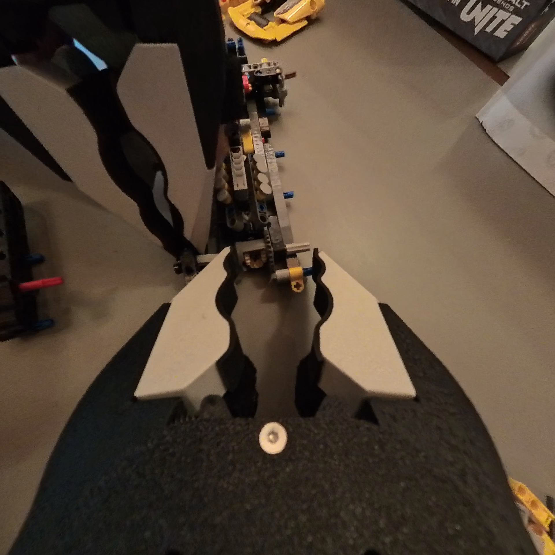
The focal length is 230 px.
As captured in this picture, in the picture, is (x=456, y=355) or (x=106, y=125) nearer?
(x=106, y=125)

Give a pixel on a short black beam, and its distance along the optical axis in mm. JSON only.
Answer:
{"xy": [12, 270], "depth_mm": 134}

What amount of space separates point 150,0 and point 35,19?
3.9 cm

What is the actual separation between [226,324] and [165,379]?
0.025 meters

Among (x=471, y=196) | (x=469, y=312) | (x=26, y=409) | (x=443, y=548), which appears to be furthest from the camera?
(x=471, y=196)

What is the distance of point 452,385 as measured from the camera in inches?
2.50

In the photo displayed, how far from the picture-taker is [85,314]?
15.0cm

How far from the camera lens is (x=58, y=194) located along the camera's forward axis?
17.8 centimetres

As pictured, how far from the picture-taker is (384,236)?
0.586 ft

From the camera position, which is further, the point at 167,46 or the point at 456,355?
the point at 456,355

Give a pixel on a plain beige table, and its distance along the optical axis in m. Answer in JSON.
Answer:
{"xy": [420, 210], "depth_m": 0.188}

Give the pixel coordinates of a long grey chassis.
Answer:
[270, 186]

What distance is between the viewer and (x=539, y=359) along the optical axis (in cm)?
15.3

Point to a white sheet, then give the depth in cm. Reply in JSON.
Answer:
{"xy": [525, 135], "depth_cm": 19.6}

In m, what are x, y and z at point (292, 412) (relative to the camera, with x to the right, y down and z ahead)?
(0.009, 0.080, 0.138)

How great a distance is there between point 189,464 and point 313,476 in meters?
0.024

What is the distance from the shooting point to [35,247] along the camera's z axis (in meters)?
0.163

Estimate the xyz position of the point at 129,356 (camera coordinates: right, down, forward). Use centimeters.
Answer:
(-4.6, 2.4, 7.2)

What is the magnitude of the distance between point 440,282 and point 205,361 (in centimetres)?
17.2

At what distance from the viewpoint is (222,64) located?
7.8 centimetres

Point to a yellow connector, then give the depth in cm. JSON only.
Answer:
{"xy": [296, 274], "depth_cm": 14.0}

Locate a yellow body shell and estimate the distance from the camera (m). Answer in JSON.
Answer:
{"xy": [279, 16], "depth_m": 0.244}

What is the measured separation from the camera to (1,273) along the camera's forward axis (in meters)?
0.131
